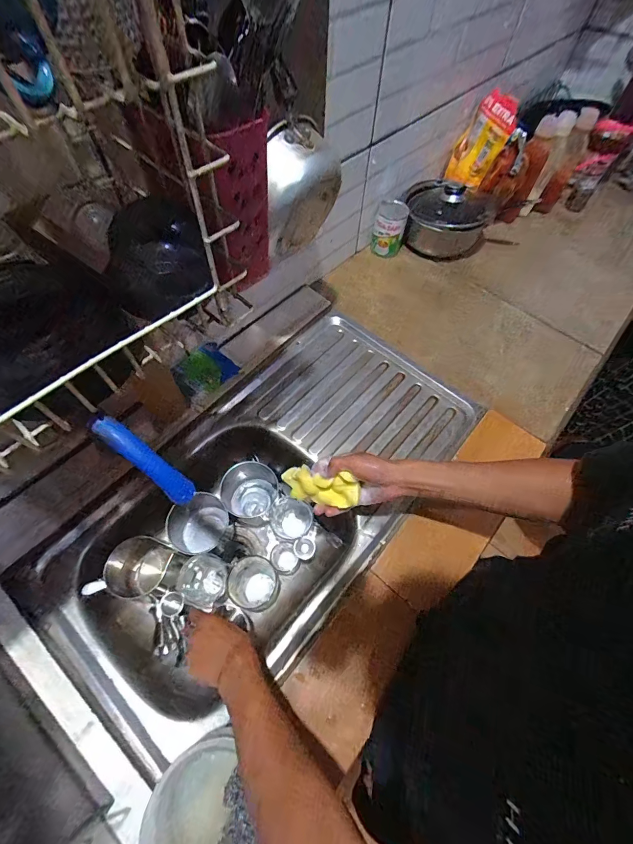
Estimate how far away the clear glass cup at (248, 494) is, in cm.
70.0
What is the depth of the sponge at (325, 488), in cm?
54.6
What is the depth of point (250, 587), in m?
0.604
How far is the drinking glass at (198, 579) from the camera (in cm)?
64.2
